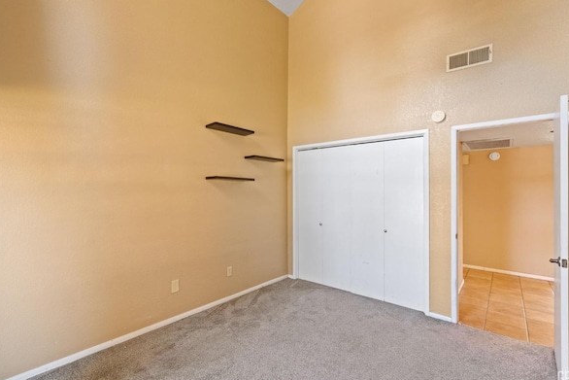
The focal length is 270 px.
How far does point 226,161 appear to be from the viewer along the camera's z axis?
3.43 m

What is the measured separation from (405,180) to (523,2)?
6.30 ft

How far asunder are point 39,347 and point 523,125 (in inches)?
187

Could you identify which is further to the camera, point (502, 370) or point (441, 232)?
point (441, 232)

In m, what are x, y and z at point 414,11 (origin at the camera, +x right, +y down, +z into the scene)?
(1.49, -2.05, 3.16)

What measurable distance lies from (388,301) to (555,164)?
7.14 feet

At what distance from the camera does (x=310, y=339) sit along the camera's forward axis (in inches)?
100

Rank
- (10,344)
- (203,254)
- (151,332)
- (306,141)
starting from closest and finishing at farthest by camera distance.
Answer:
(10,344) < (151,332) < (203,254) < (306,141)

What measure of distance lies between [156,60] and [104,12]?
532mm

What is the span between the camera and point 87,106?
235 centimetres

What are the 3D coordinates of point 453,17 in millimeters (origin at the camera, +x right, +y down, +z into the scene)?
(1778, -1815, 2889)

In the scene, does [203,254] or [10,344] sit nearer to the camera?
[10,344]

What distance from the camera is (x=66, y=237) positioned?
7.34 feet

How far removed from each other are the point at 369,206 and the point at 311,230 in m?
1.01

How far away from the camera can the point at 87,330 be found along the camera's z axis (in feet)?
7.66

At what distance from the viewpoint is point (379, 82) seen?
3432mm

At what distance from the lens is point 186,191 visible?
3019mm

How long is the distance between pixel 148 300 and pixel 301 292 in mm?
1912

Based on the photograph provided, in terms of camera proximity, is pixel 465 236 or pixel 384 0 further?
pixel 465 236

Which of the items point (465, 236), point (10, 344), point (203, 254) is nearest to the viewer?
point (10, 344)

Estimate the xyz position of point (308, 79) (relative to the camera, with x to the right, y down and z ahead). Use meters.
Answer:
(0.36, -1.67, 4.15)

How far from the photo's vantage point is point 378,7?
3.45m

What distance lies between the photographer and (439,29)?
2984mm
